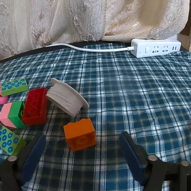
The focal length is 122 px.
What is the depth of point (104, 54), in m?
0.302
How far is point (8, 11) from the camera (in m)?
0.273
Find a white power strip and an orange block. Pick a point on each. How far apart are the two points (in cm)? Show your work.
White power strip: at (156, 50), depth ≈ 27.0 cm
Orange block: at (79, 134), depth ≈ 12.4 cm
Offset across the image ≈ 26.5 cm
Depth offset = 27.0 - 12.4 = 14.6 cm
Distance = √(offset across the image² + depth offset²) = √(26.5² + 14.6²) = 30.3 cm
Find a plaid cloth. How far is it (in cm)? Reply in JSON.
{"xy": [142, 100], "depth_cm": 18.2}
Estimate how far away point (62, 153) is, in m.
0.140
